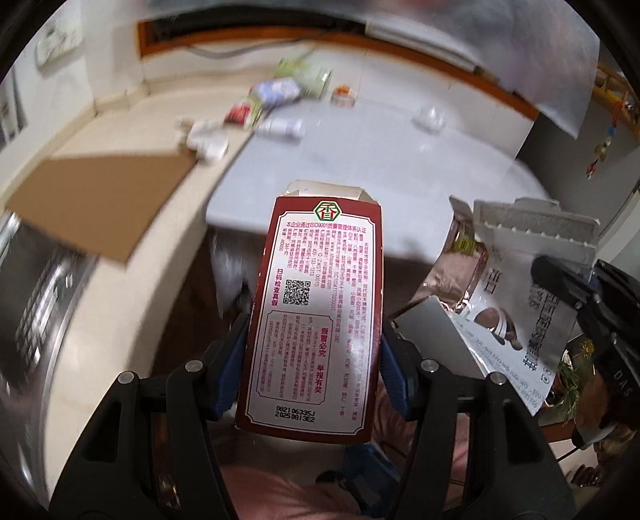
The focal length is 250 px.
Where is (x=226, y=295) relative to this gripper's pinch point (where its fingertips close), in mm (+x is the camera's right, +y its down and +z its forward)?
(-119, 24, 186)

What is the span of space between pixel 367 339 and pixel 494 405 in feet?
0.19

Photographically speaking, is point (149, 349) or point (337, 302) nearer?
point (337, 302)

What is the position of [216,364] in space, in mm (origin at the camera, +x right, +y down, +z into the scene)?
(-34, 39, 74)

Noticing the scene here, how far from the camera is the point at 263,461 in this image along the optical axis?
1.979 ft

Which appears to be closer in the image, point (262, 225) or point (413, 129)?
point (262, 225)

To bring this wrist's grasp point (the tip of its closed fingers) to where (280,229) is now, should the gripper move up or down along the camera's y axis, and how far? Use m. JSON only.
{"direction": "up", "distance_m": 0.046}

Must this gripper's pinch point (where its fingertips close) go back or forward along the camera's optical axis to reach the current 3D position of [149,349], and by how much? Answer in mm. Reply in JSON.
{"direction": "forward", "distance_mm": 27}

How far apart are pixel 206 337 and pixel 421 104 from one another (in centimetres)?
59.3

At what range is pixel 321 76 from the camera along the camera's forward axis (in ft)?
1.21

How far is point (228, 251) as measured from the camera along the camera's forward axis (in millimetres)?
279

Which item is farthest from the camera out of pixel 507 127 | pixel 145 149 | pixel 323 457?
pixel 323 457

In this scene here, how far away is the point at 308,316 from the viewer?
0.10 metres

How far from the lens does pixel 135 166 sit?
24.4cm

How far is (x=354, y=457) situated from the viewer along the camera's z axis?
589 mm

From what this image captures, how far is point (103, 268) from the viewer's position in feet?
0.53

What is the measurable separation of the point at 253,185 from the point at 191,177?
0.07 m

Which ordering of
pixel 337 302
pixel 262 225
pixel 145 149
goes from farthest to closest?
pixel 145 149, pixel 262 225, pixel 337 302

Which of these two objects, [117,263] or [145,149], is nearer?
[117,263]

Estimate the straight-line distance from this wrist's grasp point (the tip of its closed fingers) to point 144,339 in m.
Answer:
0.14

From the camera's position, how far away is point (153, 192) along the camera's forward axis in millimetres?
217

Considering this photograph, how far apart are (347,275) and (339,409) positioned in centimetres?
5.7

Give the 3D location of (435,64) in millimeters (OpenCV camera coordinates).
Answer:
(239, -373, 340)

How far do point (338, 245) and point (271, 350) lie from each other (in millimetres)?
55

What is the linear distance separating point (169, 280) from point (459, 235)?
22.9 cm

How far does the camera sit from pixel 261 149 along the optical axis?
0.29 meters

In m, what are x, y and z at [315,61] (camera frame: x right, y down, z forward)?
(0.000, -0.382, 0.387)
